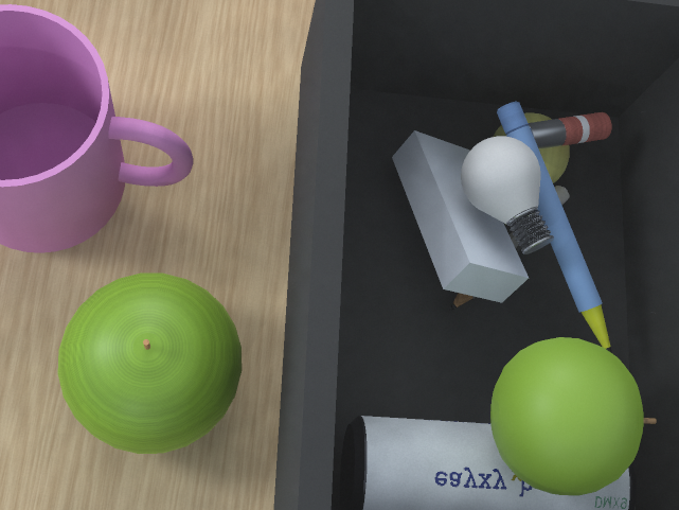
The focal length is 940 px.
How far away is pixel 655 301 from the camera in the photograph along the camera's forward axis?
483 millimetres

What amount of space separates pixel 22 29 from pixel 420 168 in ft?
0.658

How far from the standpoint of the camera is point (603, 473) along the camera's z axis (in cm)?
38.4

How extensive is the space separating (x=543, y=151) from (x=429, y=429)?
15.9 cm

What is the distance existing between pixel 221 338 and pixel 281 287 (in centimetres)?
8.2

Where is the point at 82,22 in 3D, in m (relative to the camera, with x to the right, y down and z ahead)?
(-0.142, -0.128, 0.521)

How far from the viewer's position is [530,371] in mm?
392

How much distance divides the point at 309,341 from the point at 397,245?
0.153 meters

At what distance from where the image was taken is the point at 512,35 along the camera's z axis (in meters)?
0.467

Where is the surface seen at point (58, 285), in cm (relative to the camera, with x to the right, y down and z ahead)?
(-14.3, 1.6, 47.8)

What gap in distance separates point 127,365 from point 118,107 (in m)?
0.172

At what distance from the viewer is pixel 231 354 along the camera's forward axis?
0.422m

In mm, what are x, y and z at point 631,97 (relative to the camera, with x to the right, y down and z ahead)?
(163, -88, 524)

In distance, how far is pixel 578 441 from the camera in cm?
37.6

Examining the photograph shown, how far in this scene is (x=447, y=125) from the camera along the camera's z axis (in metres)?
0.532

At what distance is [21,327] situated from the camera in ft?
1.540

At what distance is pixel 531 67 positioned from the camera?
1.629ft
